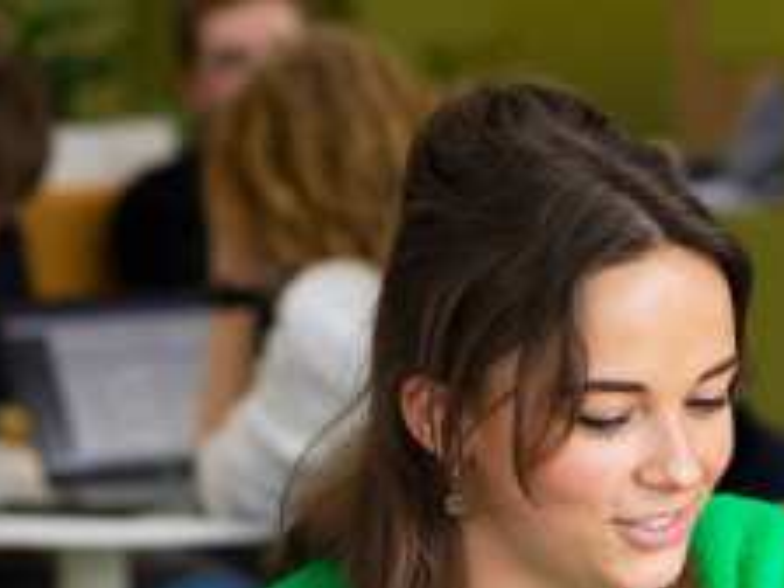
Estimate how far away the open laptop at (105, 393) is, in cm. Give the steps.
Opposite edges: (4, 364), (210, 364)
Real size ≈ 25.6 cm
Apparent size = 210 - 4 = 206 px
Focal length ≈ 3510 px
Depth = focal length × real size / apparent size = 3510 × 25.6 / 206 = 436.2 cm
